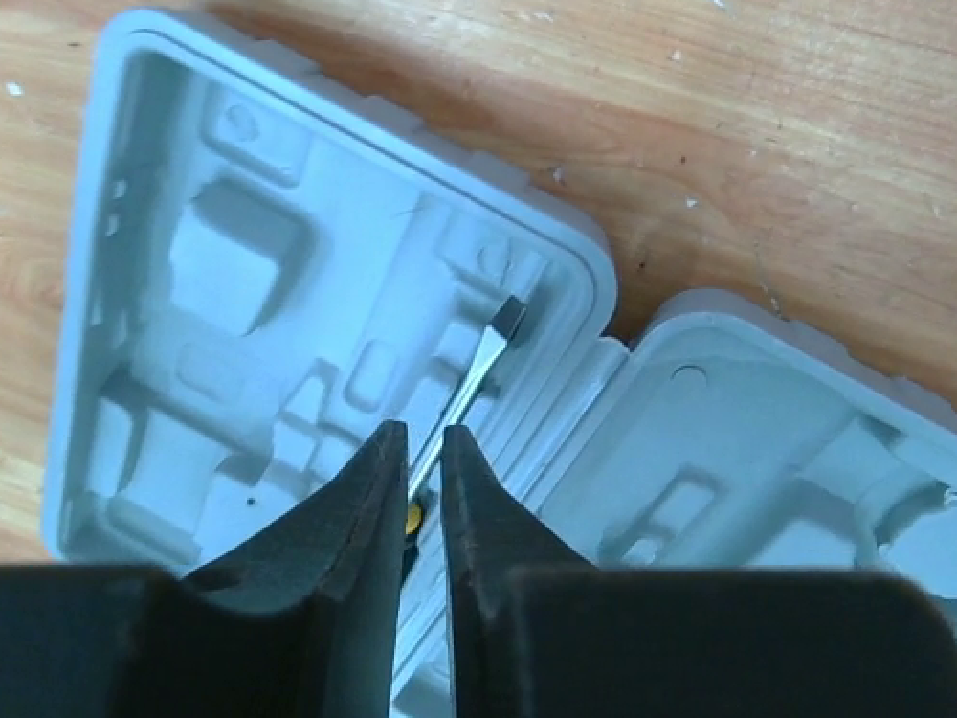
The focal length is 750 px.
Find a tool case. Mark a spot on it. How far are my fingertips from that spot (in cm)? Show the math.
Where the fingertips would meet: pixel (423, 443), depth ≈ 14.9 cm
Tool case: pixel (293, 259), depth ≈ 18.6 cm
Ahead = object depth − fingertip depth = 18.6 − 14.9 = 3.7 cm
Right of the fingertips ≈ -3.4 cm
Down from the fingertips ≈ -4.1 cm
Total distance = √(ahead² + right² + down²) = √(3.7² + (-3.4)² + (-4.1)²) = 6.5 cm
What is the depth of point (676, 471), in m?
0.187
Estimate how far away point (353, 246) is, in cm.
18.2
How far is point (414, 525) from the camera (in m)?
0.203
